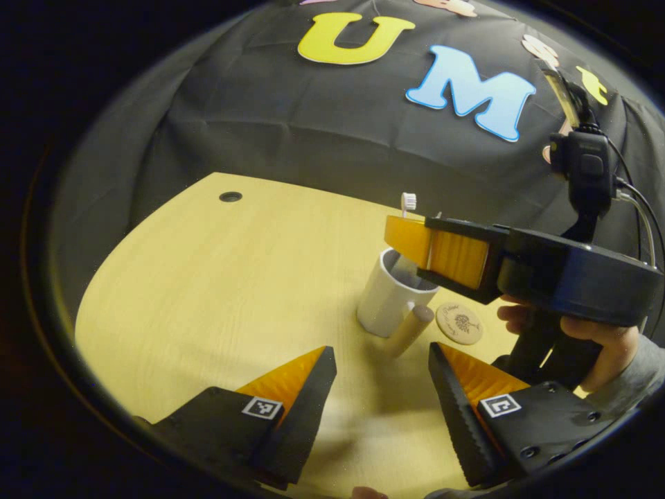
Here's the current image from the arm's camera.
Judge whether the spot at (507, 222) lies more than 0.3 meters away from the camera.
yes
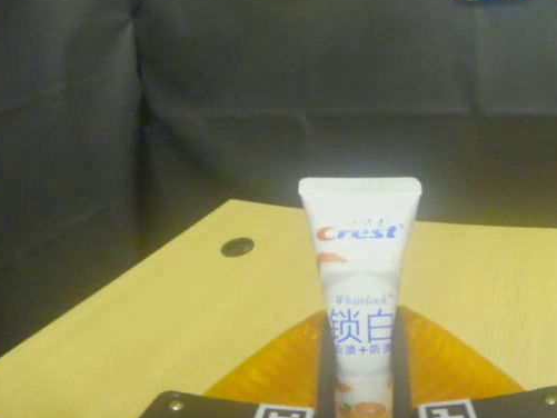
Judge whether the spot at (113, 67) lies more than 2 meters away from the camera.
no
